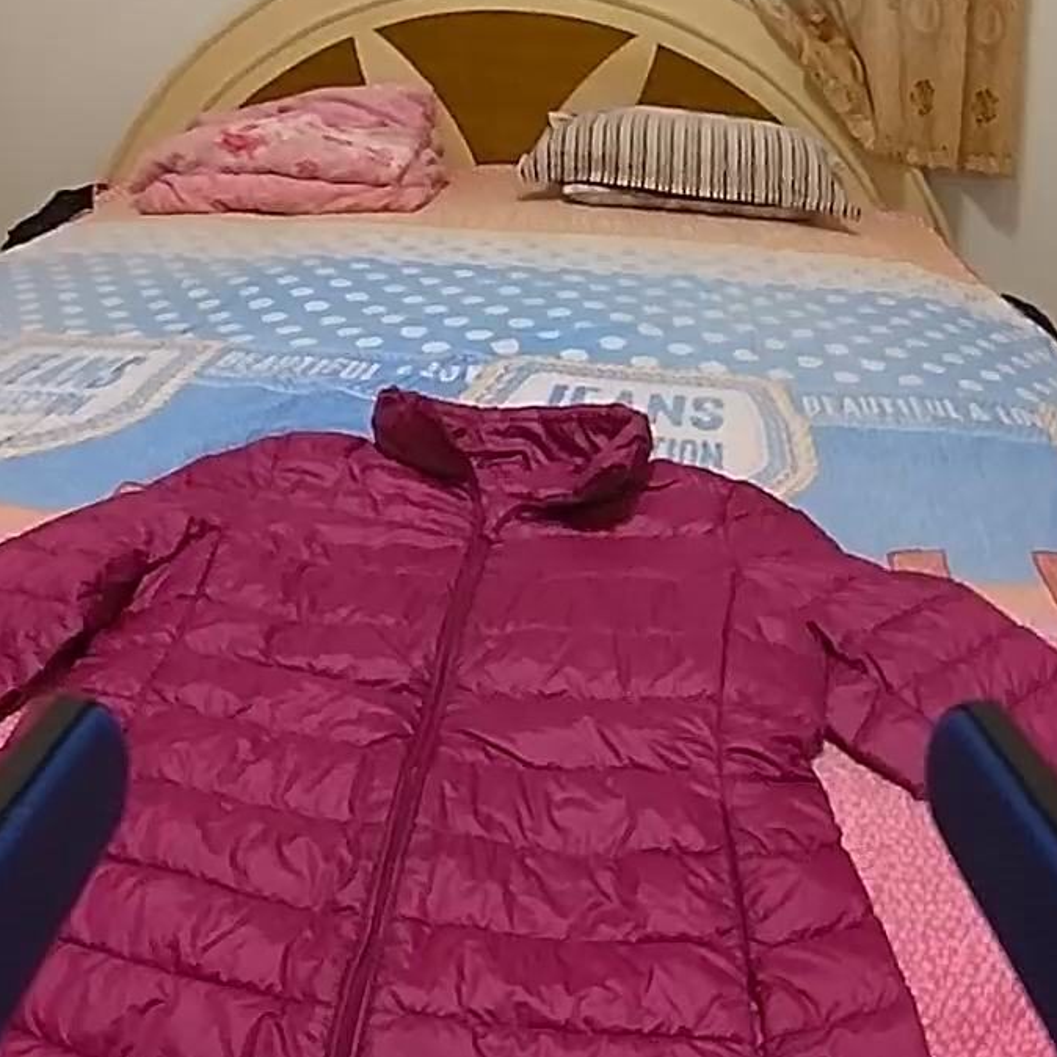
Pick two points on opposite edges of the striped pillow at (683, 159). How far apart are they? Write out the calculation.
Actual span: about 55.0 cm
Opposite edges: (534, 148), (837, 171)
Span in the image = sqrt((837 - 534)^2 + (171 - 148)^2) = 304 px
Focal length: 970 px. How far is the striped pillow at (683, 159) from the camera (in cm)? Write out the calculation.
Distance from the camera = focal length * actual span / span in the image = 970 * 55.0 / 304 = 175.5 cm
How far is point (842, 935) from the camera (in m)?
0.329
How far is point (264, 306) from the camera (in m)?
1.127
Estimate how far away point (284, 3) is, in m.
1.924
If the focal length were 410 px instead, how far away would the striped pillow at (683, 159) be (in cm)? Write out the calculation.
Distance from the camera = focal length * actual span / span in the image = 410 * 55.0 / 304 = 74.2 cm
